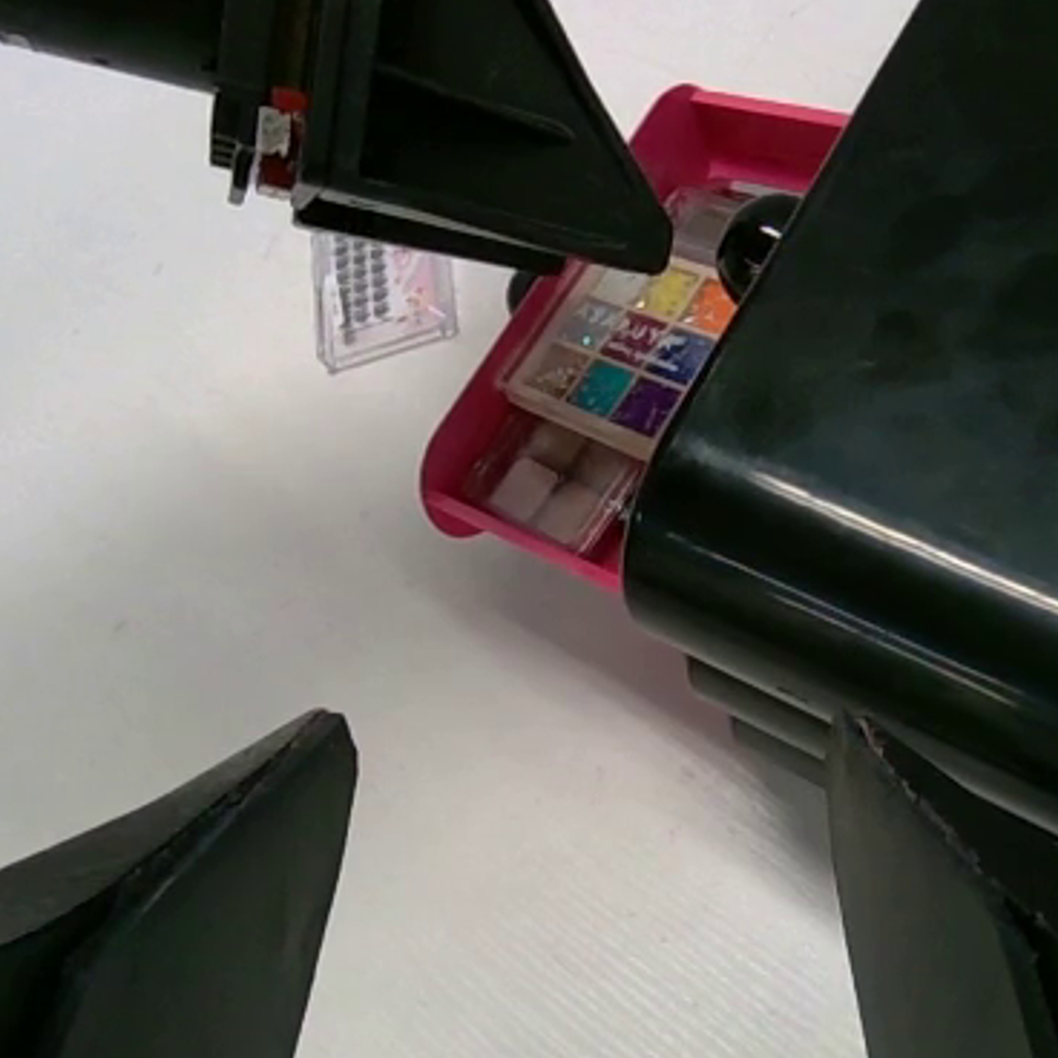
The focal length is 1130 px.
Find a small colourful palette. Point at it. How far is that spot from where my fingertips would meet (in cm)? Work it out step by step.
Where the fingertips would meet: pixel (588, 740), depth: about 14.9 cm
Small colourful palette: pixel (625, 346), depth: about 35.4 cm
Forward = object depth - fingertip depth = 35.4 - 14.9 = 20.5 cm
Right of the fingertips: about 0.3 cm
Down from the fingertips: about -10.1 cm
Straight-line distance = sqrt(forward^2 + right^2 + down^2) = sqrt(20.5^2 + 0.3^2 + (-10.1)^2) = 22.9 cm
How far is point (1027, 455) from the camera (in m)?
0.210
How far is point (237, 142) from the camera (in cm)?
23.1
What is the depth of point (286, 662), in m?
0.461
